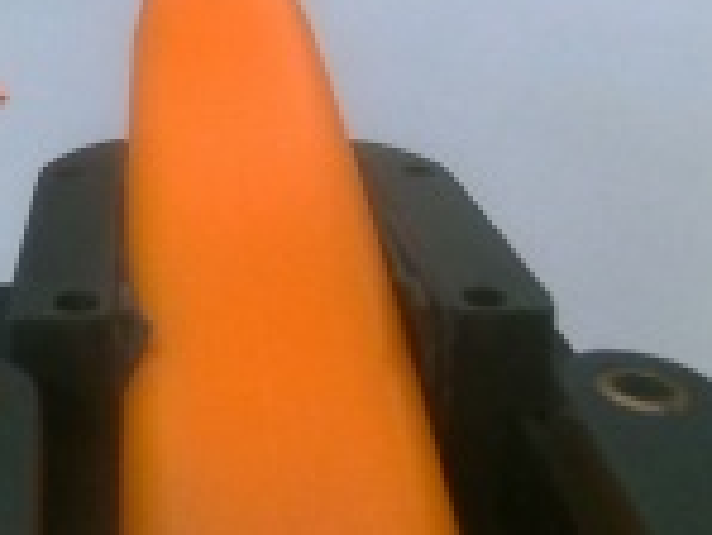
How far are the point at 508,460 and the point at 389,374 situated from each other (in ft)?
0.04

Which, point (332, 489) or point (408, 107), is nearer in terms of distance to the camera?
point (332, 489)

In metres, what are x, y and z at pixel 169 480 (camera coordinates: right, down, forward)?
(-0.013, 0.015, 0.073)

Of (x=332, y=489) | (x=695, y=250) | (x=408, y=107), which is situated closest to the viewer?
(x=332, y=489)

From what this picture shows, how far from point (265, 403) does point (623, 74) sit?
0.779 ft

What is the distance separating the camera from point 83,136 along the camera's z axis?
0.929 feet

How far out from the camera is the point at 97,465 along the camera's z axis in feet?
0.26

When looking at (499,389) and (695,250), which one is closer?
(499,389)

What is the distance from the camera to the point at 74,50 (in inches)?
12.74

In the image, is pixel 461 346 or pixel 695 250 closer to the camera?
pixel 461 346

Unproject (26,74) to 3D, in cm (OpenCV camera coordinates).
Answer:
(-10.4, -6.1, 31.3)

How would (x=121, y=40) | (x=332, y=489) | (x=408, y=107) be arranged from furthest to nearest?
(x=121, y=40), (x=408, y=107), (x=332, y=489)

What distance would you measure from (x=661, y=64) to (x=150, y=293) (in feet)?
0.78

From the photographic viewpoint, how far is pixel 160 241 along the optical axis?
0.291ft

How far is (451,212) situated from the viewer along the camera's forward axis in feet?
0.31

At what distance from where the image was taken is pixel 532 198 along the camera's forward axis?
0.831 feet

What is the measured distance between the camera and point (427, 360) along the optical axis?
84mm

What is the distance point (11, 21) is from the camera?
343mm

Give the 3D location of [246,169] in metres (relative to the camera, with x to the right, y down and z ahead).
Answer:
(-0.010, -0.009, 0.095)

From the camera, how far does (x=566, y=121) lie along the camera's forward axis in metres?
0.28

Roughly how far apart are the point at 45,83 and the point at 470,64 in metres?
0.13

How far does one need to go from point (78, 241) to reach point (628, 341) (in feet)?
0.50
